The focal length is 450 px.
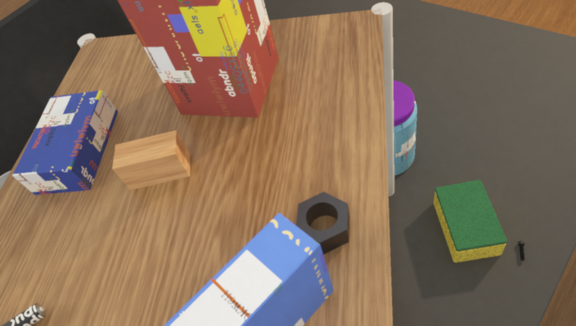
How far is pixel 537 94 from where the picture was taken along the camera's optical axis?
28.59 inches

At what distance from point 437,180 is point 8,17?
2.407 ft

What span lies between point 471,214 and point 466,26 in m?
0.440

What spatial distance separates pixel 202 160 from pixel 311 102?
10.0cm

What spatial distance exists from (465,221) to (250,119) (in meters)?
0.349

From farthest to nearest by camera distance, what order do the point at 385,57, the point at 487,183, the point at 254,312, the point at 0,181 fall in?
the point at 0,181 > the point at 487,183 > the point at 385,57 > the point at 254,312

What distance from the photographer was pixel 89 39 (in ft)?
1.616

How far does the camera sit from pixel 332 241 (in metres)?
0.278

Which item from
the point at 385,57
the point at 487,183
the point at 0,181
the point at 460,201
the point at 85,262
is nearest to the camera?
the point at 85,262

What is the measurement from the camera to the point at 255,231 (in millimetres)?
306

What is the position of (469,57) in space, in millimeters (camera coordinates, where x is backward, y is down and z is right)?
(-806, -189, 324)

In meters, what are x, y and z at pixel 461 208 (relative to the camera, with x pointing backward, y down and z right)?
(-0.589, 0.059, 0.227)

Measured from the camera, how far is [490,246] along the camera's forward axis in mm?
559

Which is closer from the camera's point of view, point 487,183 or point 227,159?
point 227,159

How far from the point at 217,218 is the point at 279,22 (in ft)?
0.729

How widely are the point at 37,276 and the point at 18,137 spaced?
1.983 ft

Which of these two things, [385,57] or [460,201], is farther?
[460,201]

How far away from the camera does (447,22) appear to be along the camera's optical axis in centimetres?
87.2

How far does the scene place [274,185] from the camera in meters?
0.326

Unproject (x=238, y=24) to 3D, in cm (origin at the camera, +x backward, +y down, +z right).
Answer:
(-31.8, -9.8, -3.5)

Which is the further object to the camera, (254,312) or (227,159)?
(227,159)

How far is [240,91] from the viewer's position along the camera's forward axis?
348mm

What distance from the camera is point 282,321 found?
0.236 meters
